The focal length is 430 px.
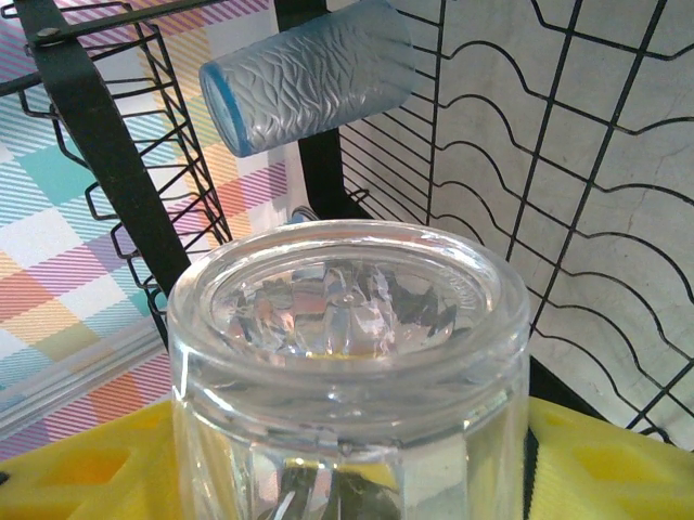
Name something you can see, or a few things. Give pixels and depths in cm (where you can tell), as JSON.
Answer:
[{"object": "clear drinking glass", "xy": [347, 359]}, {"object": "grey-blue tumbler", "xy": [309, 88], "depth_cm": 28.9}, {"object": "black dish rack", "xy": [607, 195], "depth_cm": 23.9}]

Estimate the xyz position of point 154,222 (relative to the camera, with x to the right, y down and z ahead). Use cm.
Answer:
(-8.0, -1.7, 18.0)

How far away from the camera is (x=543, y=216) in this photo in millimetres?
285

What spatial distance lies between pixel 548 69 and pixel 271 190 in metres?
0.621

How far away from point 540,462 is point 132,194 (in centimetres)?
16.4

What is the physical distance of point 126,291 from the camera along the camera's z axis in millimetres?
786

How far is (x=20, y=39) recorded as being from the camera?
0.425 meters

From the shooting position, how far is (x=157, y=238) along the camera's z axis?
0.605 feet

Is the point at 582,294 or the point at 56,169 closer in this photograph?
the point at 582,294

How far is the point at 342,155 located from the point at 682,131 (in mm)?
343

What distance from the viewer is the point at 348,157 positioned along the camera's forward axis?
48.4cm

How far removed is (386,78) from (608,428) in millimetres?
290

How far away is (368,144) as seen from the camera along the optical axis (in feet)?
1.427

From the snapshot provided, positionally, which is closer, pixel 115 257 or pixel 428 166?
pixel 428 166

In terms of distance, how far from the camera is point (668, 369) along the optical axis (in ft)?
0.849

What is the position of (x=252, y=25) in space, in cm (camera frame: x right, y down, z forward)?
(-11.6, -30.6, 54.8)

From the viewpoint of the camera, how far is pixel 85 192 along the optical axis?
0.588 m

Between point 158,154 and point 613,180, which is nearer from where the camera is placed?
point 613,180
